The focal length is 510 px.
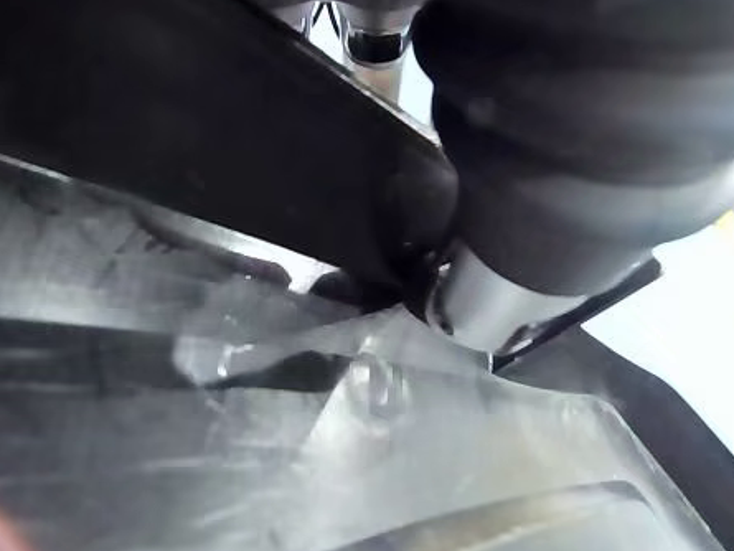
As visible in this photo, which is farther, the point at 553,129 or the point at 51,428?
the point at 51,428

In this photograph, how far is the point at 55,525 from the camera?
12.0cm

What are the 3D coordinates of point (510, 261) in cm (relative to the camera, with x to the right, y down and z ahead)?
(2.8, -0.3, 10.5)

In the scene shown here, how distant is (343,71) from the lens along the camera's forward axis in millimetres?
101

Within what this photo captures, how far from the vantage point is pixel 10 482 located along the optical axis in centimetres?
11.7

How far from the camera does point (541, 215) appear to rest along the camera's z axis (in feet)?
0.263

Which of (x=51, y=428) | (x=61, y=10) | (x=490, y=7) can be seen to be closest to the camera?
(x=490, y=7)

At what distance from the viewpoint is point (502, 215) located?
0.283 ft

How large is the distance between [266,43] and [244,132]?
21mm

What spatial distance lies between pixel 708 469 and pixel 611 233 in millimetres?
205

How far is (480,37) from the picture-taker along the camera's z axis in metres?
0.063

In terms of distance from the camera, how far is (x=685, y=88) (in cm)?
5.0

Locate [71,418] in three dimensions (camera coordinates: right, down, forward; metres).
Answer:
(-0.076, 0.037, 0.128)

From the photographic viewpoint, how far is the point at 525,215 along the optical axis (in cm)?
8.3

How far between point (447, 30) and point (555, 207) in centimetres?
2.9

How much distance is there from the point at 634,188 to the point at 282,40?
68mm

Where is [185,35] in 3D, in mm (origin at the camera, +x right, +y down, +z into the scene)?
(-33, -43, 89)

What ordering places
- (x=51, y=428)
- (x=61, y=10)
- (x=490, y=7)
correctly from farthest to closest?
(x=51, y=428), (x=61, y=10), (x=490, y=7)

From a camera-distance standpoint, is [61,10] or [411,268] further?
[411,268]

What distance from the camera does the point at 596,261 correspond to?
0.087 m

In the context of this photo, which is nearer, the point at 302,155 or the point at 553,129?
the point at 553,129

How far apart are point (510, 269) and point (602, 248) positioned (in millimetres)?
28

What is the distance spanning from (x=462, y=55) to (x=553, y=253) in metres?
0.039
